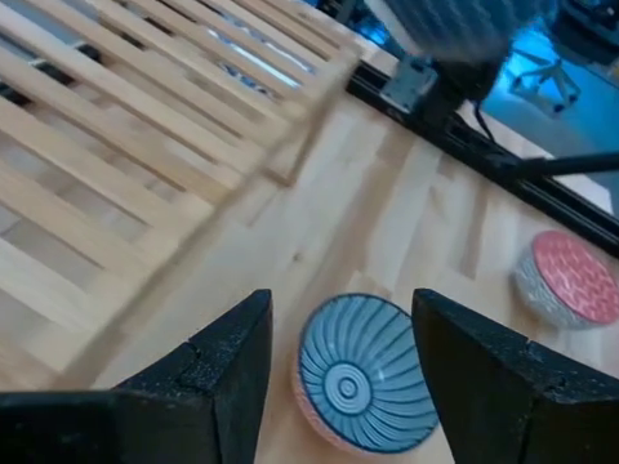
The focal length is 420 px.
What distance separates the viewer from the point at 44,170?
36.2 cm

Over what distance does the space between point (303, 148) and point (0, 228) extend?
270 mm

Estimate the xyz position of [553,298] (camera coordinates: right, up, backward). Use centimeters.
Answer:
(26.3, -7.2, -44.9)

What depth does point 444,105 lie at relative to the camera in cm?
60.4

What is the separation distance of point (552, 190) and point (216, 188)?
626 millimetres

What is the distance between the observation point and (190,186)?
199 mm

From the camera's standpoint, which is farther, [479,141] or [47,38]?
[479,141]

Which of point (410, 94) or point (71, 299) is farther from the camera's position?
point (410, 94)

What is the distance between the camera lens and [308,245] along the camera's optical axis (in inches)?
16.96

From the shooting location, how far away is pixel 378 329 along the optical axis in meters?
0.348

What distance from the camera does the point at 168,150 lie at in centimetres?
21.4

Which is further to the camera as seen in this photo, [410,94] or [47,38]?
[410,94]

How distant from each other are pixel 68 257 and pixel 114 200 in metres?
0.188

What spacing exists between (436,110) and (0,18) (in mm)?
530

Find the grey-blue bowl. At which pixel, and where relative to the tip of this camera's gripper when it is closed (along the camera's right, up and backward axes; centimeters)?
(360, 386), offset (3.3, -10.8, -23.5)

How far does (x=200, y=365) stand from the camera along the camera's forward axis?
0.215 ft

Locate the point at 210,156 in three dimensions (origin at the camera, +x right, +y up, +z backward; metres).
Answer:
(-0.051, 0.039, -0.215)

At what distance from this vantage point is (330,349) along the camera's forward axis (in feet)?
1.141
